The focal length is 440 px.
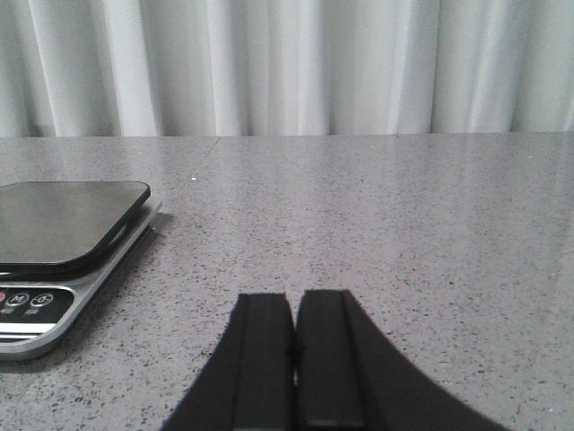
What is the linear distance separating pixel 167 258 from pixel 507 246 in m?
0.271

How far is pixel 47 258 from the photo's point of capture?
284mm

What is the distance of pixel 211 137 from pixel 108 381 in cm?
50.6

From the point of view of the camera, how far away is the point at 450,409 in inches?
2.52

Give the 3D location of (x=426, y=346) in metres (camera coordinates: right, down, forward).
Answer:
(0.080, 0.079, 0.251)

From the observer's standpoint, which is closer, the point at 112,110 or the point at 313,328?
the point at 313,328

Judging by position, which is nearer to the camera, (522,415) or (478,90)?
(522,415)

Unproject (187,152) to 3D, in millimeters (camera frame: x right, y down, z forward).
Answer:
(-136, -75, 626)

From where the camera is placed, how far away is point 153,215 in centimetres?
39.1

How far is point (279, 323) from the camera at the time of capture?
92 mm

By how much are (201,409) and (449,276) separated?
0.284 metres

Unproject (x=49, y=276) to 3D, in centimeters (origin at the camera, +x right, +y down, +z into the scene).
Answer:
(-14.9, 4.5, 28.4)

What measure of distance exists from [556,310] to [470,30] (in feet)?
1.661

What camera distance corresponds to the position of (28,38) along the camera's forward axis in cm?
69.1

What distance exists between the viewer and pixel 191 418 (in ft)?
0.211

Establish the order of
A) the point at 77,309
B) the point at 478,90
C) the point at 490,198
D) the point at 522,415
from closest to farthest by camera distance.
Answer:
the point at 522,415
the point at 77,309
the point at 490,198
the point at 478,90

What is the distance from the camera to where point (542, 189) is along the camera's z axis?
465 mm

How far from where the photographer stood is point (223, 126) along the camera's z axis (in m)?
0.708

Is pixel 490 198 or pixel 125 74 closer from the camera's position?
pixel 490 198

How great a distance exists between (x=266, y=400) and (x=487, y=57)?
0.705 meters

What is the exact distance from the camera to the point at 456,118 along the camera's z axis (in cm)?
70.7

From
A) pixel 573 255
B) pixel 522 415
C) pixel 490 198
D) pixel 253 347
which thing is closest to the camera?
pixel 253 347

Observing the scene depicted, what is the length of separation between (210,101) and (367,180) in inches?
12.81
